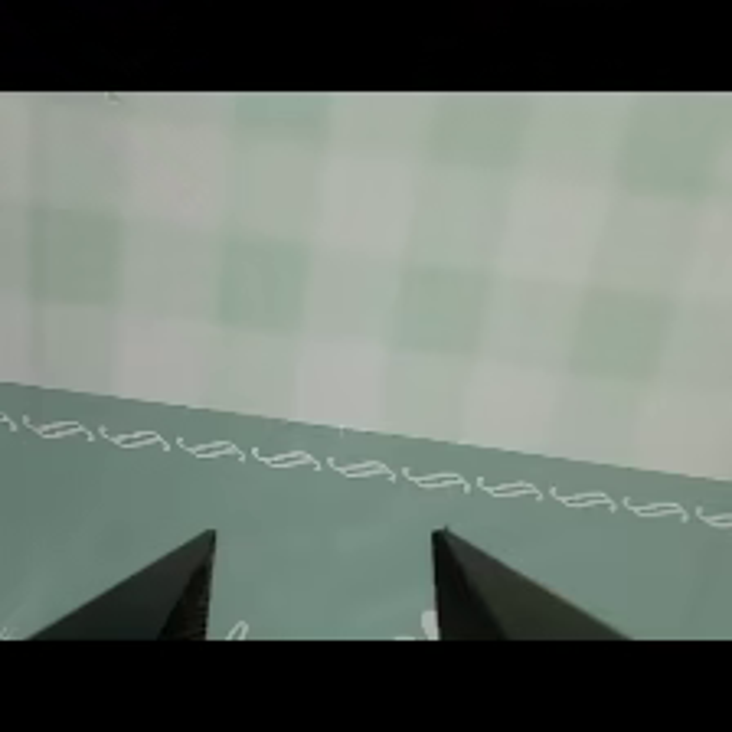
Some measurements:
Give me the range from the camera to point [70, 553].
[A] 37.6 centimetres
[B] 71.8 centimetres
A

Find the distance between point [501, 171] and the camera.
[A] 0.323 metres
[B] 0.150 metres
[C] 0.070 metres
A

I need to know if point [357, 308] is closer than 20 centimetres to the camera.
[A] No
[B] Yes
A

